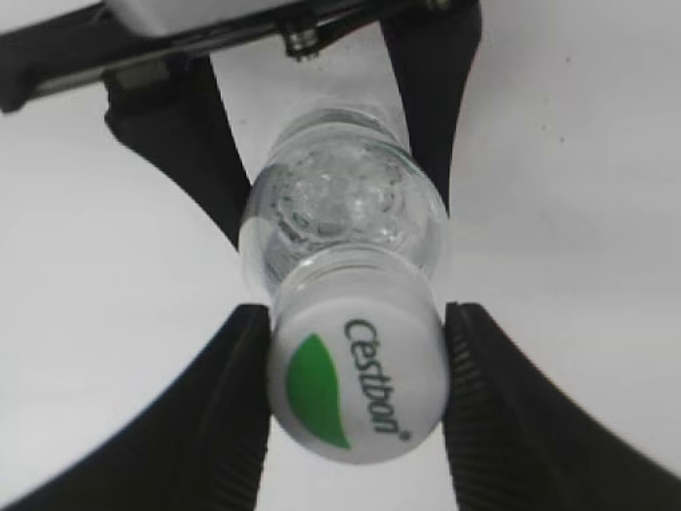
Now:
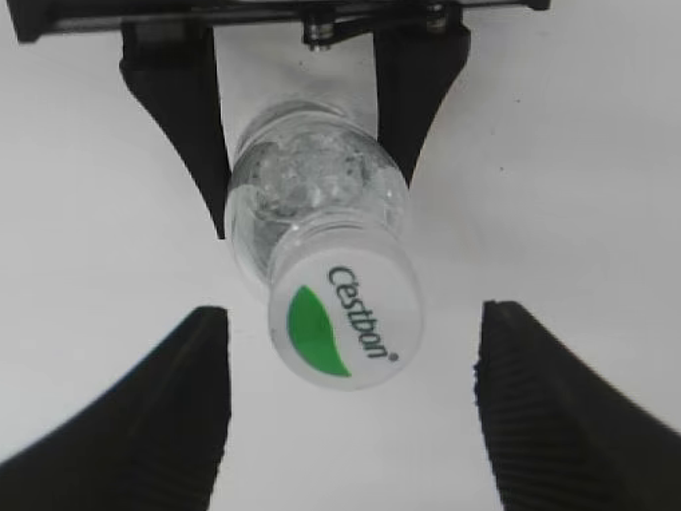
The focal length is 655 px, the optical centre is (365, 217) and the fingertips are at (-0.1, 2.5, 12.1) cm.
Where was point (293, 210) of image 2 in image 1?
[311, 240]
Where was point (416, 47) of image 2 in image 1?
[421, 33]
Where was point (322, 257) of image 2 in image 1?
[328, 308]
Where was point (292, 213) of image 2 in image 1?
[310, 243]
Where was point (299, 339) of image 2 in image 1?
[297, 399]
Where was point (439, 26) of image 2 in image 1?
[442, 2]
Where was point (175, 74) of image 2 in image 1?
[162, 115]
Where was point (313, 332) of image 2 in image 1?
[315, 394]
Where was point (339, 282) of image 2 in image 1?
[356, 338]
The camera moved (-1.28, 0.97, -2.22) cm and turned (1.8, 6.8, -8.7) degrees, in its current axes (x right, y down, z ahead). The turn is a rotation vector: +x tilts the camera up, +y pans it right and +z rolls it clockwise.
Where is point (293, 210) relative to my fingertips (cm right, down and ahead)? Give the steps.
Match in image 1: (311, 240)
Lens distortion: small
Corrected for the turn = (311, 240) rotated by (-1.8, -6.8, 8.7) degrees = (227, 247)
Parallax in x = 227 − 293 = -66 px
Pixels from centre = 227 − 365 = -138 px
Depth = (focal length × move right − pixels from centre × move ahead) / parallax = (655 × (-1.28) − (-138) × (-2.22)) / (-66) = (-838.4 − 306.36) / (-66) = -1144.76 / (-66) = 17.3 cm
Right of the camera = (x − centre x) × depth / focal length = (293 − 365) × 17.3 / 655 = -1.9 cm
Down from the camera = (y − centre y) × depth / focal length = (210 − 217) × 17.3 / 655 = -0.2 cm
From the fingertips = (right, down, depth) − fingertips = (-1.9, -0.2, 17.3) − (-0.1, 2.5, 12.1) = (-1.8, -2.7, 5.2) cm
Between the fingers? no
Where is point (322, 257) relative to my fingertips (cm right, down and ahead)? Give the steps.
Match in image 1: (328, 308)
Lens distortion: small
Corrected for the turn = (328, 308) rotated by (-1.8, -6.8, 8.7) degrees = (234, 318)
Parallax in x = 234 − 322 = -88 px
Pixels from centre = 234 − 365 = -131 px
Depth = (focal length × move right − pixels from centre × move ahead) / parallax = (655 × (-1.28) − (-131) × (-2.22)) / (-88) = (-838.4 − 290.82) / (-88) = -1129.22 / (-88) = 12.8 cm
Right of the camera = (x − centre x) × depth / focal length = (322 − 365) × 12.8 / 655 = -0.8 cm
Down from the camera = (y − centre y) × depth / focal length = (257 − 217) × 12.8 / 655 = 0.8 cm
From the fingertips = (right, down, depth) − fingertips = (-0.8, 0.8, 12.8) − (-0.1, 2.5, 12.1) = (-0.7, -1.7, 0.7) cm
Between the fingers? maybe
